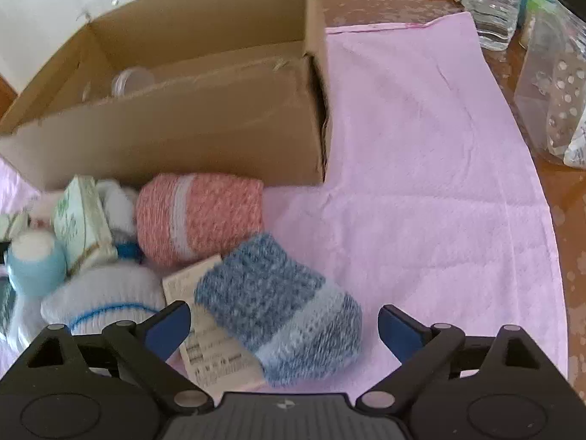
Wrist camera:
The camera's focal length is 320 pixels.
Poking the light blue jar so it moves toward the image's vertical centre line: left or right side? left
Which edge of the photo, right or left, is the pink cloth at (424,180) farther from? left
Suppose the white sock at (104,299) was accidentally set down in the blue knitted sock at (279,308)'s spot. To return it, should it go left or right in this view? left
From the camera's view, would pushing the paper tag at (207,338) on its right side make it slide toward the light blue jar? yes
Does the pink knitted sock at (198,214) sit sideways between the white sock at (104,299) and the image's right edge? yes
